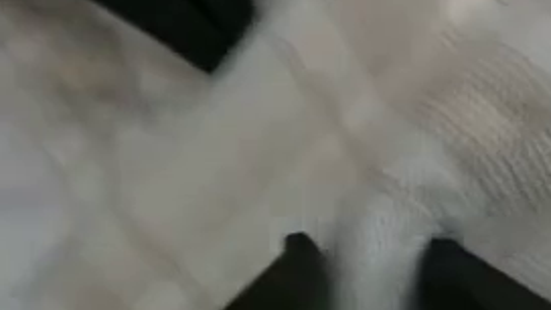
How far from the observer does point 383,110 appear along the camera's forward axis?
0.12 m

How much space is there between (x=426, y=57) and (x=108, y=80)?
7.1 centimetres

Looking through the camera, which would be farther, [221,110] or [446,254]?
[221,110]

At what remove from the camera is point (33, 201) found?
14.8 cm

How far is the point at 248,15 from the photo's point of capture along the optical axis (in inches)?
5.36

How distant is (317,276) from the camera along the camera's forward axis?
4.04 inches

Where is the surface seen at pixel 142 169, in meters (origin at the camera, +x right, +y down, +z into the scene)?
(-0.026, 0.003, 0.136)

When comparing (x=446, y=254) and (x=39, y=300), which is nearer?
(x=446, y=254)

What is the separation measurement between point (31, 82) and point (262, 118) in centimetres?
6.3

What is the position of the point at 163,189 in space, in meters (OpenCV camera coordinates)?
(-0.022, 0.007, 0.132)

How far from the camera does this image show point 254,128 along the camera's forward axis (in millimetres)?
126

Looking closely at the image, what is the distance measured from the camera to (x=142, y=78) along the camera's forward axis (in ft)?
0.48

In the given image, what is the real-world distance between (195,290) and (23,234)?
44 millimetres

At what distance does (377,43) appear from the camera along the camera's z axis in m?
0.12

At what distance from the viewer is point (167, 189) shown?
0.13 metres

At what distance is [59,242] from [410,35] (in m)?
0.08

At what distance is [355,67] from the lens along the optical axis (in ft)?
0.41

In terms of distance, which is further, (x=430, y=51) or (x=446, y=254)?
(x=430, y=51)

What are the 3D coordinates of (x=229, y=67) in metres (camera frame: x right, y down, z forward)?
(-0.009, -0.018, 0.135)

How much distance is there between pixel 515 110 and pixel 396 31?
0.096 ft
